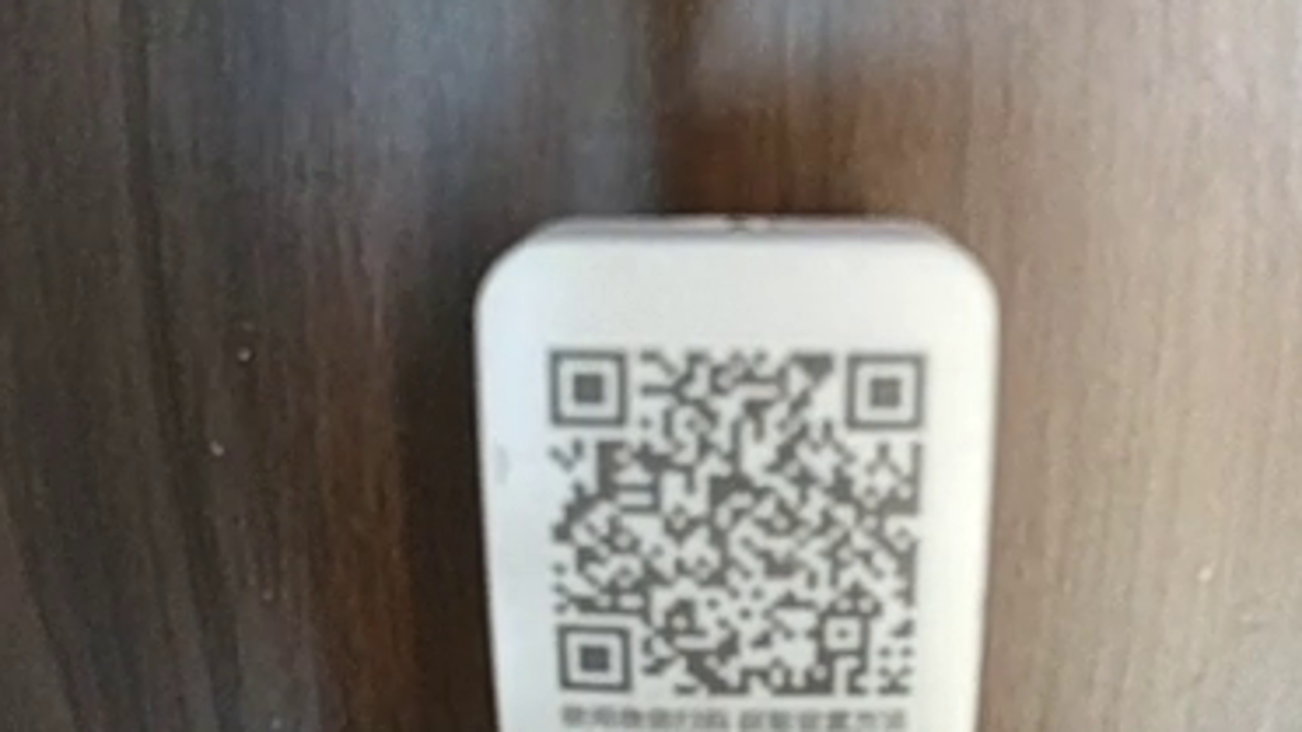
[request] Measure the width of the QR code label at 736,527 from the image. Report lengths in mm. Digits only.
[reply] 25
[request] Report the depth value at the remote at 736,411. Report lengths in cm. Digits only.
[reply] 7.8
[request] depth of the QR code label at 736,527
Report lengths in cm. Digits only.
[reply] 7.8
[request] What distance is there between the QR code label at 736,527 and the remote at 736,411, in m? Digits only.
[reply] 0.008
